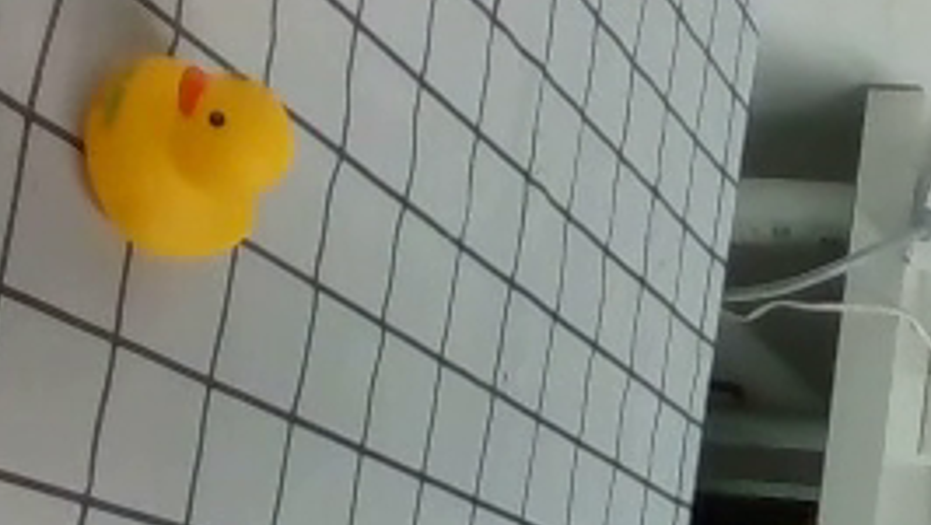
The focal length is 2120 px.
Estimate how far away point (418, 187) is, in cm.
65.2
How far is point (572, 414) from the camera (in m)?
0.795
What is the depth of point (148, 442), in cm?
51.0
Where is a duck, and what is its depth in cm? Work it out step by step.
Pixel: (190, 145)
Edges: (85, 133), (270, 186)
Apparent size = √((270 − 85)² + (186 − 133)²) = 192 px
Actual size ≈ 4.1 cm
Distance from the camera = focal length × actual size / apparent size = 2120 × 4.1 / 192 = 45.3 cm
